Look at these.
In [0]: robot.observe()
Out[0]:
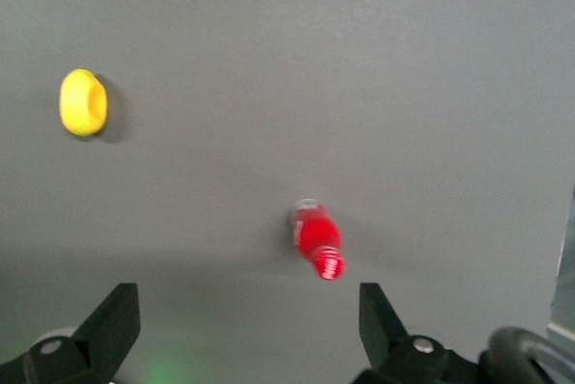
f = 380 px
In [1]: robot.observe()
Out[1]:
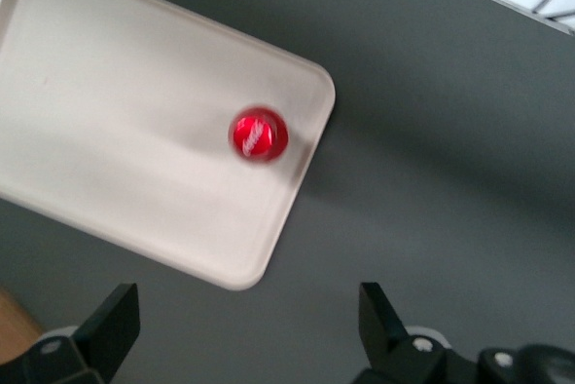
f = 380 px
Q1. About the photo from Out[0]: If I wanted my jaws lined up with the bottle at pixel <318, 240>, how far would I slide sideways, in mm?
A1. Right 60 mm.

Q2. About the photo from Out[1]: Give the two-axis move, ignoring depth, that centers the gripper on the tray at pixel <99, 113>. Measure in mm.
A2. Left 182 mm, up 72 mm.

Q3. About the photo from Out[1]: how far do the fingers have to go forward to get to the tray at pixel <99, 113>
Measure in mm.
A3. 277 mm.

